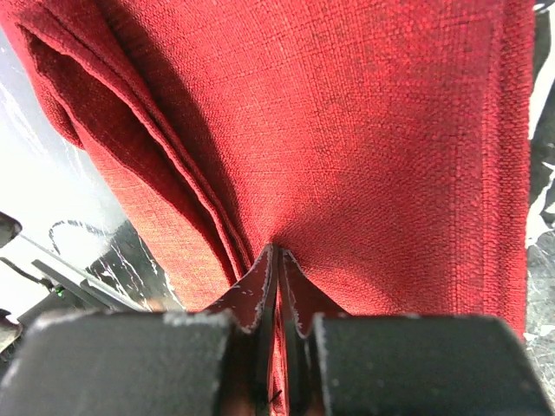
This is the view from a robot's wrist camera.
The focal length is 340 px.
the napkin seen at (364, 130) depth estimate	10 centimetres
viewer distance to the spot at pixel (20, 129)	25 centimetres
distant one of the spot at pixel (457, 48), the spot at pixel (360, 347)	the spot at pixel (457, 48)
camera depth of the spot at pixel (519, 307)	10 centimetres
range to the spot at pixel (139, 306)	33 centimetres
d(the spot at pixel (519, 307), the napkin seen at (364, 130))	7 centimetres
